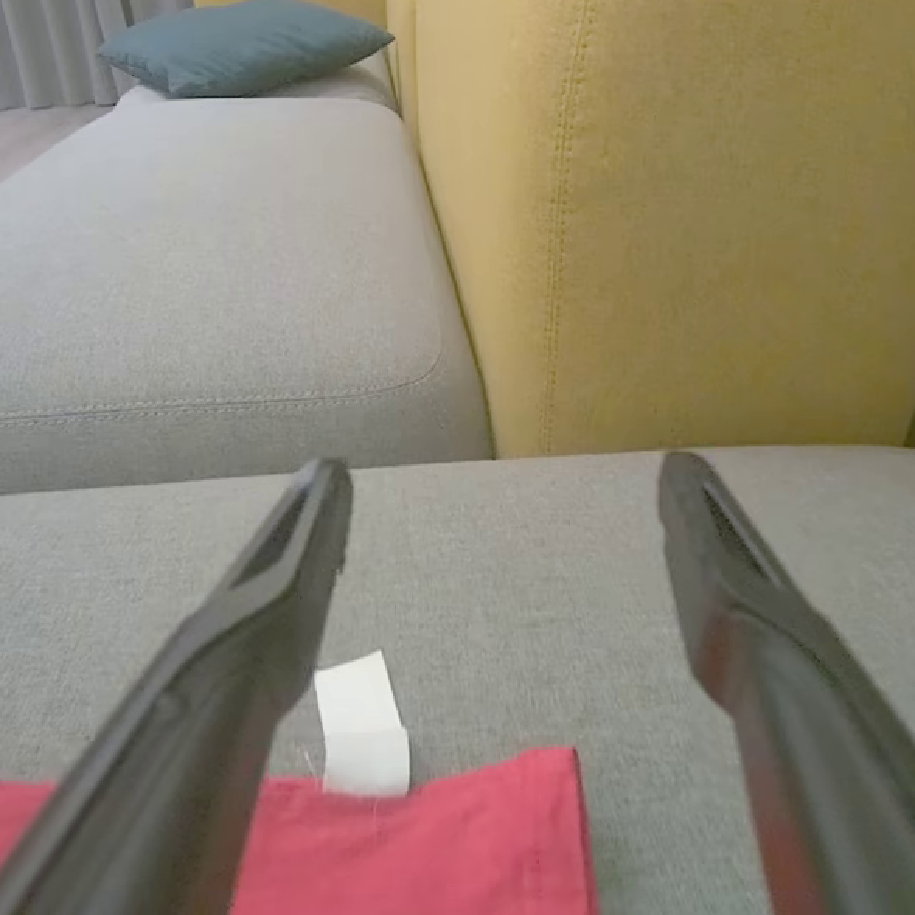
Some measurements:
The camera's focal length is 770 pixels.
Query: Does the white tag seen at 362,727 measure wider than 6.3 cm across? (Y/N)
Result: N
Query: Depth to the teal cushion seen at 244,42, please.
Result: about 146.6 cm
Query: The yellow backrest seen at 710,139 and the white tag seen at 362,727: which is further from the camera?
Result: the yellow backrest
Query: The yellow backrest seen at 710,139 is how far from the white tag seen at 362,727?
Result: about 35.1 cm
